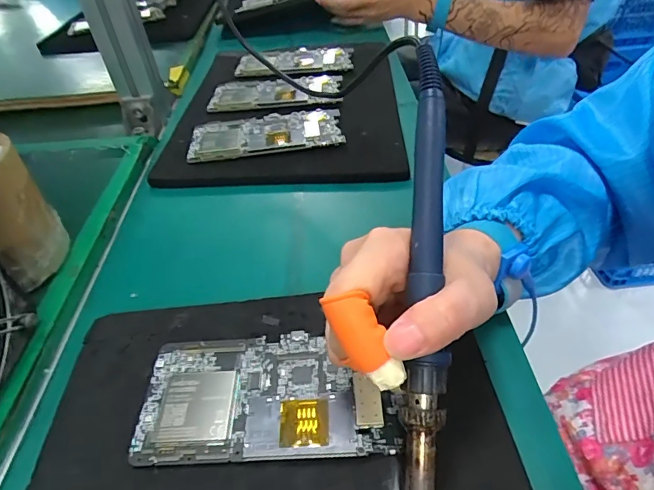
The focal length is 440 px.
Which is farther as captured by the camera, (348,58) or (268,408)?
(348,58)

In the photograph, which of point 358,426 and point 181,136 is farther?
point 181,136

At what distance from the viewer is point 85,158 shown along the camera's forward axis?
0.442m

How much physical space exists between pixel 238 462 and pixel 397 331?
0.372 feet

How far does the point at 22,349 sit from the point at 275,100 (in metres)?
0.349

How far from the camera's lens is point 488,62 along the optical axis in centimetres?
81.0

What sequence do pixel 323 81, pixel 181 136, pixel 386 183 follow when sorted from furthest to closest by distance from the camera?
pixel 323 81 > pixel 181 136 > pixel 386 183

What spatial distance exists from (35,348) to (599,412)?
395mm

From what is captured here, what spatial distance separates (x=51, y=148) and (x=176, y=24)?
1.284 ft

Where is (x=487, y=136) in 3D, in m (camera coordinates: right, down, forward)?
(0.326, -0.220, 0.884)

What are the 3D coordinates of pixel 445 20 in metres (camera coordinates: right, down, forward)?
(0.191, -0.361, 0.700)

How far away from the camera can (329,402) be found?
0.771 ft

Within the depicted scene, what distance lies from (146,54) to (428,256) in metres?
0.436

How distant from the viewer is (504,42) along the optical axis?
27.20 inches

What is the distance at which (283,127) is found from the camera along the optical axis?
454mm

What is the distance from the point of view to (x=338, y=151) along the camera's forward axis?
16.72 inches

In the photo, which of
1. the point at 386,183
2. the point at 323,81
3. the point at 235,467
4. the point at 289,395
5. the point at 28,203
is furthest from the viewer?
the point at 323,81

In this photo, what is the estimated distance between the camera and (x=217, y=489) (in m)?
0.214

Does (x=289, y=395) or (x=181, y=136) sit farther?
(x=181, y=136)

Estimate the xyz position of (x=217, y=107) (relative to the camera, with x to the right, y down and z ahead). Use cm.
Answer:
(-12.8, -16.0, 50.8)

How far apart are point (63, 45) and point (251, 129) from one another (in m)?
0.458

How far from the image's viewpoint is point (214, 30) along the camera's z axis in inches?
28.31

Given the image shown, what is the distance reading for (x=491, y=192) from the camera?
0.292m
